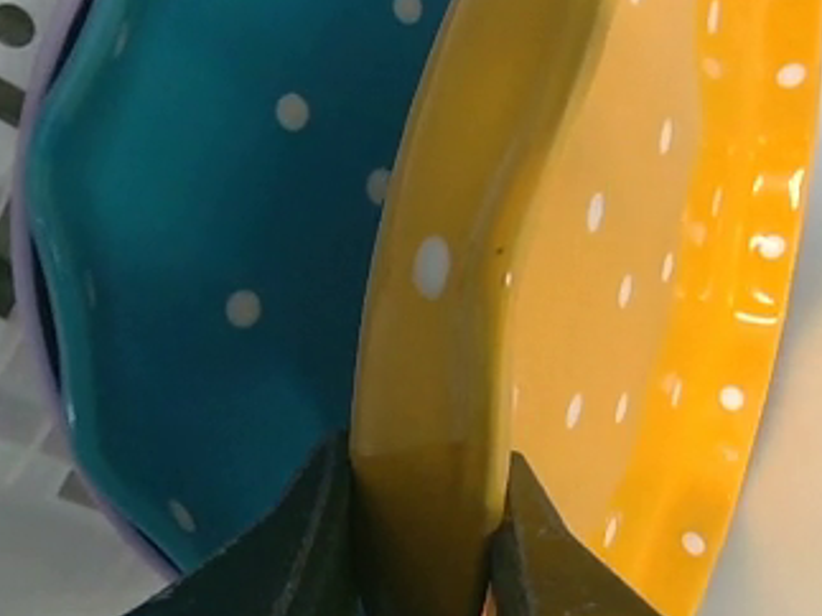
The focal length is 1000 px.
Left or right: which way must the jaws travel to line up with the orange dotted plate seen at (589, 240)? It's right for the orange dotted plate seen at (589, 240).
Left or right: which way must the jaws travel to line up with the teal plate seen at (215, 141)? It's left for the teal plate seen at (215, 141).
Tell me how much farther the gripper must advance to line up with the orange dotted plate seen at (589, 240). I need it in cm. The orange dotted plate seen at (589, 240) is 5.7 cm ahead.
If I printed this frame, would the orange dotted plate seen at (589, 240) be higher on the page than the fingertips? Yes.
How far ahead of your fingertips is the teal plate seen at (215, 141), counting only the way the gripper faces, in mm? 74 mm forward.
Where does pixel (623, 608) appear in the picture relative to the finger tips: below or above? In the picture, pixel (623, 608) is below the finger tips.
